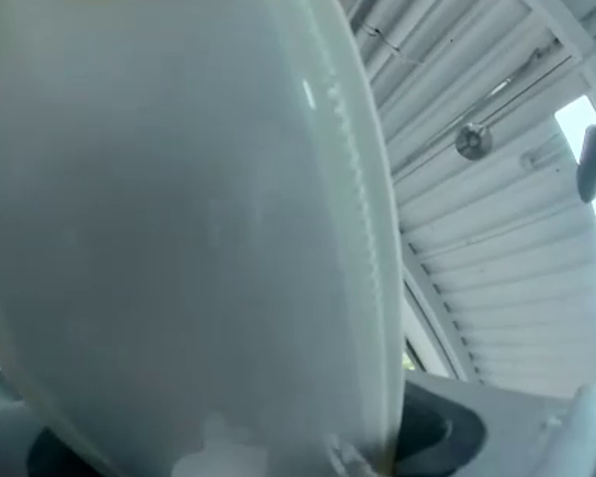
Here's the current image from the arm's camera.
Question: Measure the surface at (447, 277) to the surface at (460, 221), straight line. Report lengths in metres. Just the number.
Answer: 0.59

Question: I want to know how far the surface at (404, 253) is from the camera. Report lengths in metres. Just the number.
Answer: 2.02

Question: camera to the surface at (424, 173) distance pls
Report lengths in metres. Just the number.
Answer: 1.65

